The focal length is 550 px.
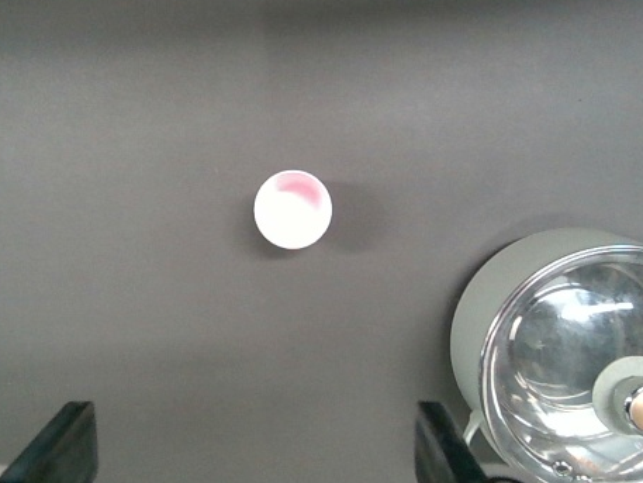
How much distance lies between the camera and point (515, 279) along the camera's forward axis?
20.07 inches

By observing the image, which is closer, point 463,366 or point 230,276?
point 463,366

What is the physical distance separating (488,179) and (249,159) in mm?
265

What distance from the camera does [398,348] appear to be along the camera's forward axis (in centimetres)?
63.2

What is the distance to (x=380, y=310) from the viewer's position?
24.71 inches

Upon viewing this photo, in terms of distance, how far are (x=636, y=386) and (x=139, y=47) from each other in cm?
58.2

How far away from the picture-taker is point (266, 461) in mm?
648

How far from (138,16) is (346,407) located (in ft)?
1.663

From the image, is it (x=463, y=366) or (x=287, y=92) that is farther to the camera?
(x=287, y=92)

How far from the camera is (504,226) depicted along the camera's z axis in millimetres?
616

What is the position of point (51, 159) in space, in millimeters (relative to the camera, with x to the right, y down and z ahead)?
(-316, -95, 610)

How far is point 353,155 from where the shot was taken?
60.9 cm

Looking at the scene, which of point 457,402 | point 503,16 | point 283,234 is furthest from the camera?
point 457,402

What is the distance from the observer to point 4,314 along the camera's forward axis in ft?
2.065

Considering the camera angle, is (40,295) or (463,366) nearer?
(463,366)

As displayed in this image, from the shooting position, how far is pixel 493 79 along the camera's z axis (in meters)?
0.599

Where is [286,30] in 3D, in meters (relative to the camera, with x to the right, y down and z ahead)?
(-0.039, -0.233, 0.594)

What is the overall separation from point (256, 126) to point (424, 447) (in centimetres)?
50.8

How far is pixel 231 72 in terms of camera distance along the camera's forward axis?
0.599m

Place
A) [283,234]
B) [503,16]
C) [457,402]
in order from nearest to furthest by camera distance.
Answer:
[283,234] < [503,16] < [457,402]

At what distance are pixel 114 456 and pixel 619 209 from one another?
648 millimetres

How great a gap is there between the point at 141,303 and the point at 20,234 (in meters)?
0.167

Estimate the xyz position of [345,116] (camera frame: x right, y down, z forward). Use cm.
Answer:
(2.6, -13.9, 60.4)
